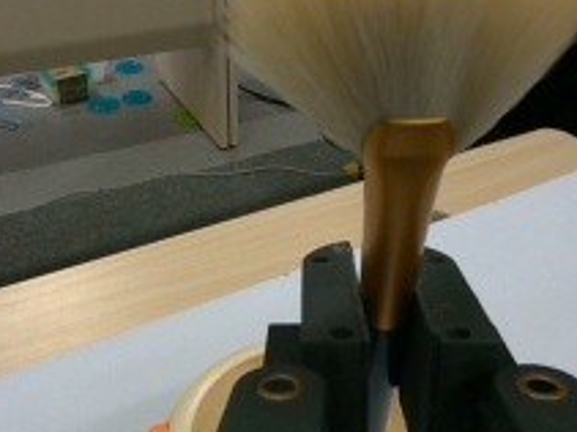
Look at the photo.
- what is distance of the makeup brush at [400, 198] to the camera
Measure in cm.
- I'd estimate 8.4 centimeters.
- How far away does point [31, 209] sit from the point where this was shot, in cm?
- About 153.7 centimeters.
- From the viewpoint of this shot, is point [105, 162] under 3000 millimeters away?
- Yep.
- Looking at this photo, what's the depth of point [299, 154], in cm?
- I'd estimate 182.6 centimeters.
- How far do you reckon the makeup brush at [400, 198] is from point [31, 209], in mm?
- Estimated: 1596 millimeters.
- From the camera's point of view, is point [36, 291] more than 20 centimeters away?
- Yep.
